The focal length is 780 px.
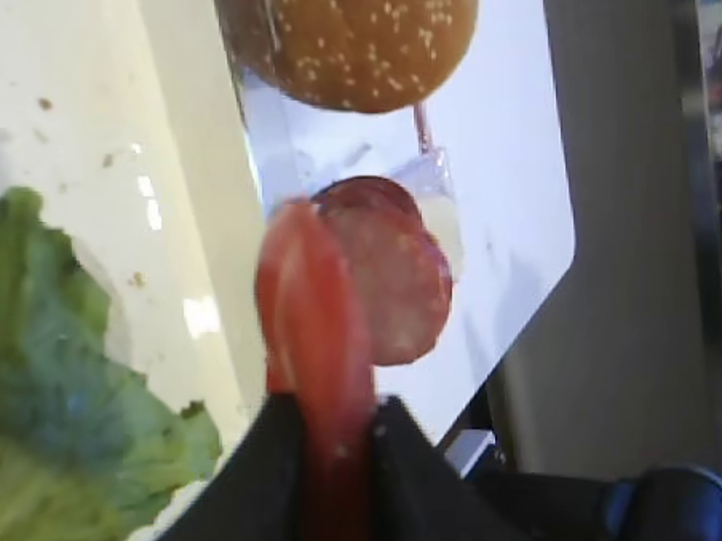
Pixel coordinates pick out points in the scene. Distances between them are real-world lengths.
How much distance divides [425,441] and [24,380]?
4.60 inches

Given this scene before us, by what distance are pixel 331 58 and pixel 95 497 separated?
6.19 inches

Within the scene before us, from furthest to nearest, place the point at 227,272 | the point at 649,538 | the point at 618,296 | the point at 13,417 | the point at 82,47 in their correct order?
the point at 618,296
the point at 649,538
the point at 227,272
the point at 82,47
the point at 13,417

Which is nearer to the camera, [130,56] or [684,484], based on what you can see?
[130,56]

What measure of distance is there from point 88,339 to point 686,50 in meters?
1.267

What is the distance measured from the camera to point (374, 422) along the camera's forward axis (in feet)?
0.347

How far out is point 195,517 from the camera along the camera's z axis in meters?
0.081

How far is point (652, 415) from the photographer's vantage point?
155.7cm

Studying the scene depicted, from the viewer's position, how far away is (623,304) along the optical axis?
1.492 m

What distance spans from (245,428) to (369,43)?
14.5 centimetres

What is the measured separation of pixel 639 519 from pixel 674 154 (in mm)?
1011

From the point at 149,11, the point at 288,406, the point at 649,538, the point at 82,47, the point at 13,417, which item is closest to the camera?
the point at 288,406

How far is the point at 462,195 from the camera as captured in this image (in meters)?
0.482

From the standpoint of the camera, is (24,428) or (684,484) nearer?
(24,428)

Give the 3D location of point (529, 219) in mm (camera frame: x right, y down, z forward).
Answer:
(126, -38, 591)

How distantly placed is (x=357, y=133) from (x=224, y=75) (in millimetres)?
132

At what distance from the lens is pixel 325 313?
109 mm

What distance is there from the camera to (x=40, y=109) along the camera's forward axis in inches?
8.58

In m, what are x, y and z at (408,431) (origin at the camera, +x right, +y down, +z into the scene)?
(0.006, 0.021, 0.102)

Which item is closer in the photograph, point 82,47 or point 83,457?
point 83,457

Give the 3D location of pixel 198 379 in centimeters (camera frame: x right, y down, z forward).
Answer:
(-5.6, 3.8, 26.9)

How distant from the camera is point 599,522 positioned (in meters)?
0.464

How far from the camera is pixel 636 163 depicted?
137.8cm
